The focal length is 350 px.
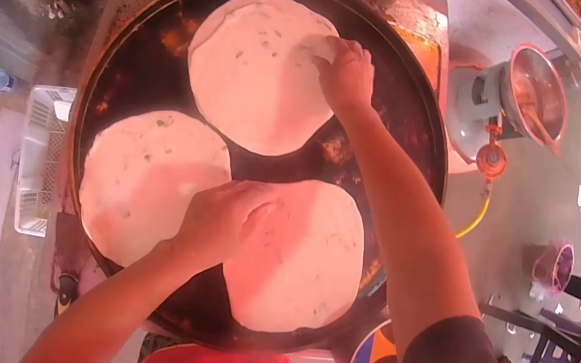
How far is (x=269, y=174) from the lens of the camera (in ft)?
1.62

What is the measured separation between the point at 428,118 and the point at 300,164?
0.25 m

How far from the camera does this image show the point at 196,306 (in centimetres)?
45.4

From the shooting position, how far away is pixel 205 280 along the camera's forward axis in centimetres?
46.1

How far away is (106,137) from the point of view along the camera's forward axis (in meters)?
0.42

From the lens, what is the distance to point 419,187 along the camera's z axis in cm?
34.7

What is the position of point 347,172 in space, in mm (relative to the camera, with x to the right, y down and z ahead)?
(88, -14, 527)

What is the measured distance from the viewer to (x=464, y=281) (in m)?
0.29

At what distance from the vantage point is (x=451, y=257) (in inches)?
11.64

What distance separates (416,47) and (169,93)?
0.47m

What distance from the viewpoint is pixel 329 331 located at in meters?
0.51

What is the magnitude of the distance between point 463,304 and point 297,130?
0.33m

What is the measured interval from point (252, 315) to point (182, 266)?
0.19 meters

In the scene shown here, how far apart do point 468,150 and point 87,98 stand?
0.89 m

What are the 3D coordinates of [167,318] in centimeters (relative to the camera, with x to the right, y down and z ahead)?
(-16.8, 19.6, 43.7)

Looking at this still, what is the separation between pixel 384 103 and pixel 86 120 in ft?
1.51

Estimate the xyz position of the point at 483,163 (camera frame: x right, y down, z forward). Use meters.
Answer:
(0.478, -0.043, 0.746)

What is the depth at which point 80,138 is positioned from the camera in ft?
1.35
